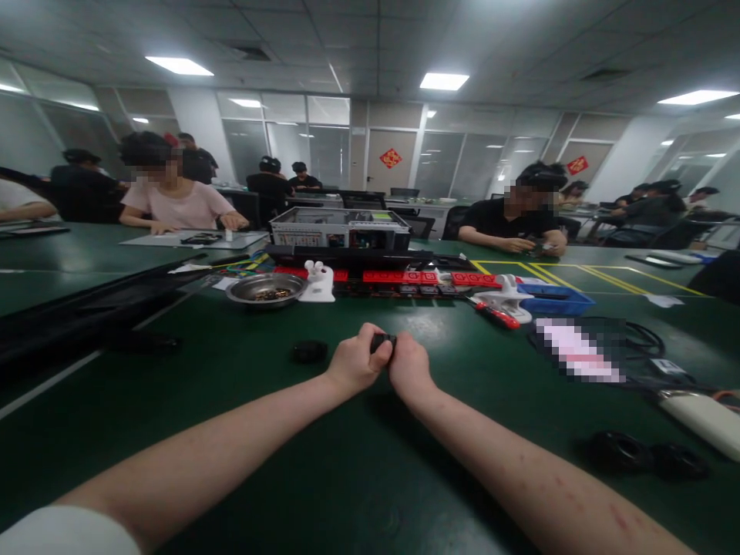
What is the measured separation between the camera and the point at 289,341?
442 millimetres

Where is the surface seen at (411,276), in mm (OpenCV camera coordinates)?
(110, -5, 630)

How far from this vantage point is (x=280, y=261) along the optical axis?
0.614 meters

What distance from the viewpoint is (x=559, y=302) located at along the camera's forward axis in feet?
1.786

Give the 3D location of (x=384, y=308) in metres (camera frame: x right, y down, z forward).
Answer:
(0.033, 0.096, 0.556)

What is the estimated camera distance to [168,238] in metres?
0.990

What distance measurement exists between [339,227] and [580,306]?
2.145 ft

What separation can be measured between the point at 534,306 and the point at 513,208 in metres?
0.949

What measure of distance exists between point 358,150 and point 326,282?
5938mm

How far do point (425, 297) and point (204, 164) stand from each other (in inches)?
263.41

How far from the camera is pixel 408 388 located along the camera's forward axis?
0.252 meters

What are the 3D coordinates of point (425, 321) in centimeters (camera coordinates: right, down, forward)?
(11.9, 12.4, 51.0)

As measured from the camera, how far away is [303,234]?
0.710 metres

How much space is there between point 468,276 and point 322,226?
0.442m

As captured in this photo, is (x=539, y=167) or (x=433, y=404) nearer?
(x=433, y=404)

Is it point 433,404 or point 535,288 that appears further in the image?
point 535,288

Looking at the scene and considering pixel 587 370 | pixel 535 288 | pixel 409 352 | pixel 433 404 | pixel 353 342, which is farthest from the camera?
pixel 535 288

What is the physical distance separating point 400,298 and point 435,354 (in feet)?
0.682

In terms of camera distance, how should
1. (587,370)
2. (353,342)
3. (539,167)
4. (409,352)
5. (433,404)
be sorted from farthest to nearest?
(539,167), (587,370), (353,342), (409,352), (433,404)

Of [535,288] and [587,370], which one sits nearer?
[587,370]

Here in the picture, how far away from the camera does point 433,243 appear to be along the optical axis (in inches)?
50.25

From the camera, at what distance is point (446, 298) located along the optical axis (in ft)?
1.991

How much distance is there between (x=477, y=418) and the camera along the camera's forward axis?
226 millimetres
